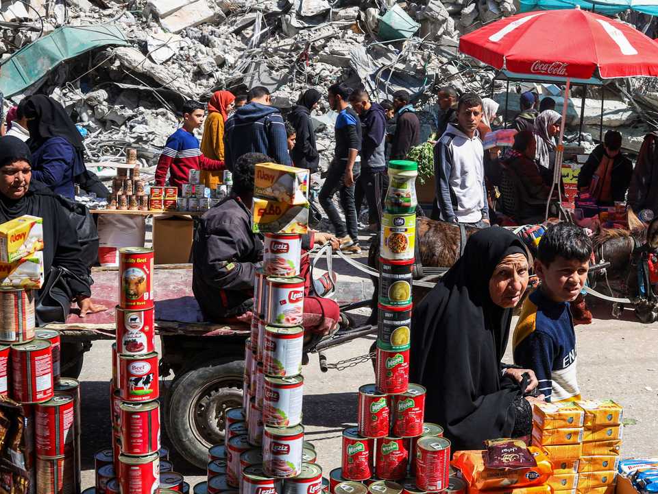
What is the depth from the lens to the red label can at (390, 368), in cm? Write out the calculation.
Opposite edges: (392, 350), (392, 394)
Actual size across the view ≈ 16.6 cm
Size in the image = 394 - 350 = 44 px
Focal length ≈ 870 px
Depth = focal length · actual size / size in the image = 870 · 16.6 / 44 = 328.2 cm
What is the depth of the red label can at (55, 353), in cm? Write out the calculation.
Opposite edges: (36, 328), (59, 375)
Actual size across the view ≈ 20.2 cm
Size in the image = √((59 - 36)² + (375 - 328)²) = 52 px
Depth = focal length · actual size / size in the image = 870 · 20.2 / 52 = 338.0 cm
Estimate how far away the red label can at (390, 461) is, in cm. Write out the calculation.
Opposite edges: (391, 436), (391, 480)
Actual size across the view ≈ 16.5 cm
Size in the image = 480 - 436 = 44 px
Depth = focal length · actual size / size in the image = 870 · 16.5 / 44 = 326.2 cm
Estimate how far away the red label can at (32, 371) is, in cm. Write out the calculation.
Opposite edges: (33, 339), (32, 404)
Actual size across the view ≈ 23.2 cm
Size in the image = √((33 - 32)² + (404 - 339)²) = 65 px
Depth = focal length · actual size / size in the image = 870 · 23.2 / 65 = 310.5 cm
